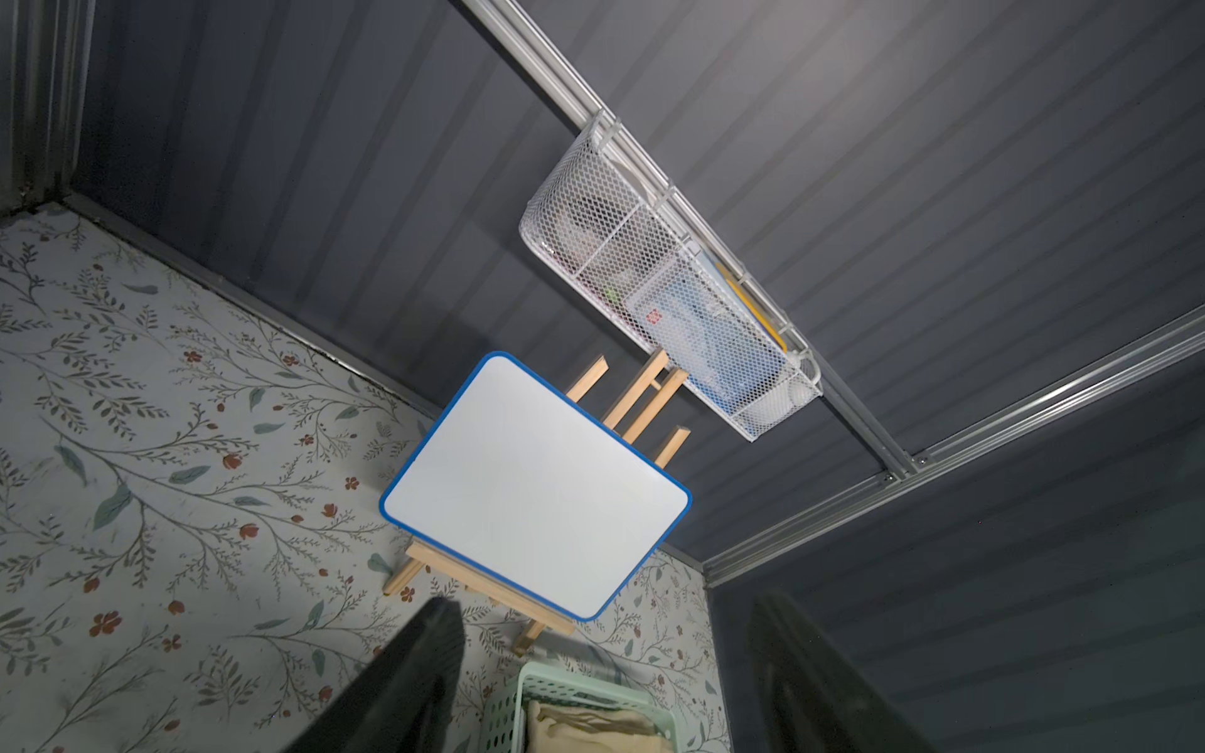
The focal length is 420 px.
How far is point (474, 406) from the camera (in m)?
0.426
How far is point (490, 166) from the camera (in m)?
0.469
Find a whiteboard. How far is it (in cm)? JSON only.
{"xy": [521, 487], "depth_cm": 46.5}
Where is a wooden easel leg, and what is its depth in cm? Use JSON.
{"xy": [403, 576], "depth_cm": 47.2}
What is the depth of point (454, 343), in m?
0.619
